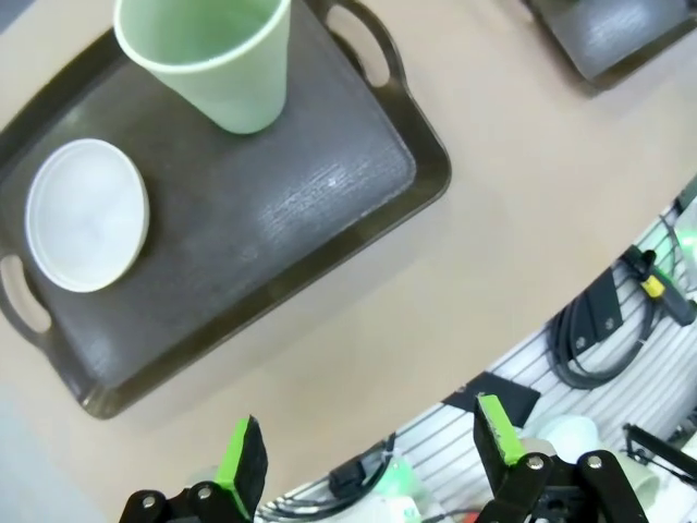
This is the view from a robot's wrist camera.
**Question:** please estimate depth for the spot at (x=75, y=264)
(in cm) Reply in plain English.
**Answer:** The camera sees the spot at (x=75, y=264) at a depth of 27.7 cm.

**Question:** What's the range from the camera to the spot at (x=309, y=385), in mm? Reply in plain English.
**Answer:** The spot at (x=309, y=385) is at a depth of 344 mm.

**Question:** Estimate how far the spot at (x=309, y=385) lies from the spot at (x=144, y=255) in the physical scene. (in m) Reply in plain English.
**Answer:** The vector from the spot at (x=144, y=255) to the spot at (x=309, y=385) has a length of 0.183 m.

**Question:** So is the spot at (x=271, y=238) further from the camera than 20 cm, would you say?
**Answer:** yes

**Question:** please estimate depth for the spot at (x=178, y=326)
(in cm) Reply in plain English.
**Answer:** The range from the camera to the spot at (x=178, y=326) is 30.8 cm.

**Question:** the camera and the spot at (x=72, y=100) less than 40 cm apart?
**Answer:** yes

